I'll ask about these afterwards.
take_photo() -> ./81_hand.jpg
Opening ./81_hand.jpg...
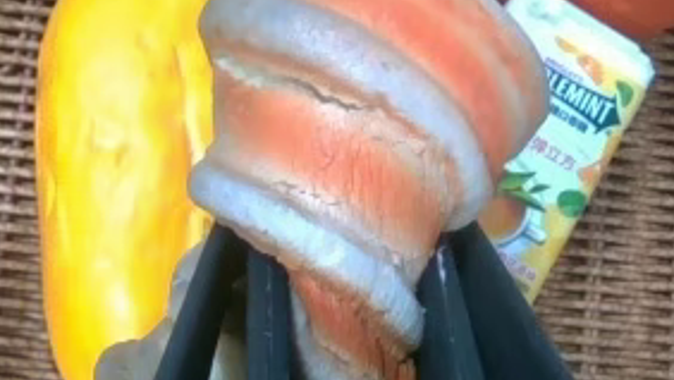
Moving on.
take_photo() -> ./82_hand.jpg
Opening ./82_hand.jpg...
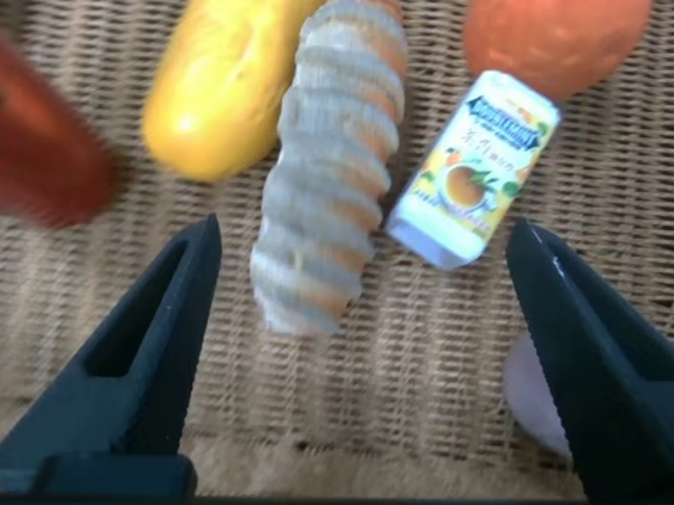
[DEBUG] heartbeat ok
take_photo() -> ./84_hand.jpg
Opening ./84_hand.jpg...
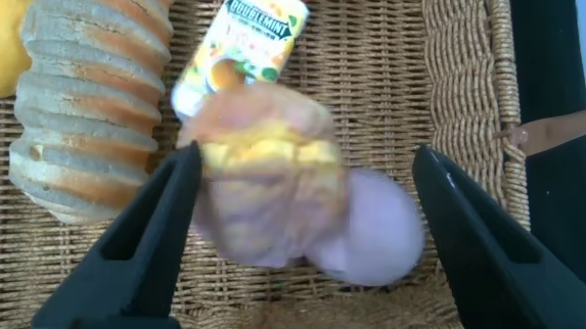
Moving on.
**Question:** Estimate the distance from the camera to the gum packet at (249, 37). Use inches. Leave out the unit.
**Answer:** 7

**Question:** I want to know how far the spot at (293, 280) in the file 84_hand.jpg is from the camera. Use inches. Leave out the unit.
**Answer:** 8

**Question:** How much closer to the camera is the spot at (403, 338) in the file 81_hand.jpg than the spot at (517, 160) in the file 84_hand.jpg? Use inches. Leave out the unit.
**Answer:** 3

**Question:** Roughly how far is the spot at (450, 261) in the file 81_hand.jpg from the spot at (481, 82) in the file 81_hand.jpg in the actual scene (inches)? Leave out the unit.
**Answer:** 1

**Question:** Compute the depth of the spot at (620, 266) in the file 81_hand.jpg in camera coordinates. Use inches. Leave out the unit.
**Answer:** 9

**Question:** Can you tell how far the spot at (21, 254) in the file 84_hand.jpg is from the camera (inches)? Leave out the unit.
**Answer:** 7

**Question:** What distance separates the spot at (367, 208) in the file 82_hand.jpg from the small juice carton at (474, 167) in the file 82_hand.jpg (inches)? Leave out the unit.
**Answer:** 2

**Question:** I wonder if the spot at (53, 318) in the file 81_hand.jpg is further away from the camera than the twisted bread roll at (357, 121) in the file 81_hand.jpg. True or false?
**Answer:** true

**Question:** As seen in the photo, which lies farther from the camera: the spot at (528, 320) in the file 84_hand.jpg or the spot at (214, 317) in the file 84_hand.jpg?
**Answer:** spot at (214, 317) in the file 84_hand.jpg

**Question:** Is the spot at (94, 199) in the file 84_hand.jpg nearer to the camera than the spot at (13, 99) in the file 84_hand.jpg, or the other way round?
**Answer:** spot at (94, 199) in the file 84_hand.jpg

